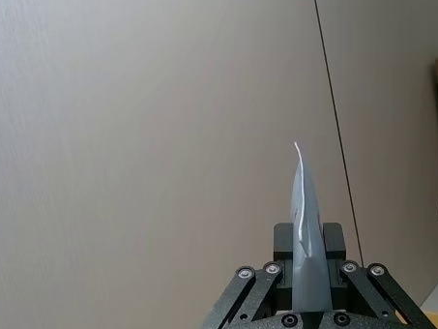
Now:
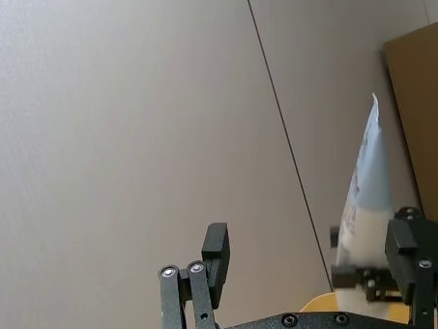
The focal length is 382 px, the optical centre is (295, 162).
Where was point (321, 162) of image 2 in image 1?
[369, 172]
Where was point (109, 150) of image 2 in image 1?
[184, 142]
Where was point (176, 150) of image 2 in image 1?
[242, 147]
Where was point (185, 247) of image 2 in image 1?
[242, 243]
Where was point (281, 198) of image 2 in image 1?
[330, 205]
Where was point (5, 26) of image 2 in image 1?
[107, 16]
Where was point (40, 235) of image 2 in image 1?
[119, 217]
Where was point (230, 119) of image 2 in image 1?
[291, 122]
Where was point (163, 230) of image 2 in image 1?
[224, 225]
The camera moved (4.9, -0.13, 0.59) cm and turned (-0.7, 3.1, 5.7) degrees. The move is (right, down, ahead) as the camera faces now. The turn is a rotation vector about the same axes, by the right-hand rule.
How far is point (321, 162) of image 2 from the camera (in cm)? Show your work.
Same point in image 1: (369, 172)
Lens distortion: small
With the camera's turn undone = (369, 172) rotated by (0.7, -3.1, -5.7) degrees = (348, 161)
Shift in x = 348 - 321 = 27 px
Pixels from centre = 348 - 295 = 53 px
Depth = (focal length × move right - pixels from centre × move ahead) / shift = (382 × 4.9 - 53 × 0.59) / 27 = (1871.8 - 31.27) / 27 = 1840.53 / 27 = 68.2 cm
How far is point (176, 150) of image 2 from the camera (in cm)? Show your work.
Same point in image 1: (242, 147)
Lens distortion: small
With the camera's turn undone = (242, 147) rotated by (0.7, -3.1, -5.7) degrees = (219, 149)
Shift in x = 219 - 176 = 43 px
Pixels from centre = 219 - 295 = -76 px
Depth = (focal length × move right - pixels from centre × move ahead) / shift = (382 × 4.9 - (-76) × 0.59) / 43 = (1871.8 - (-44.84)) / 43 = 1916.64 / 43 = 44.6 cm
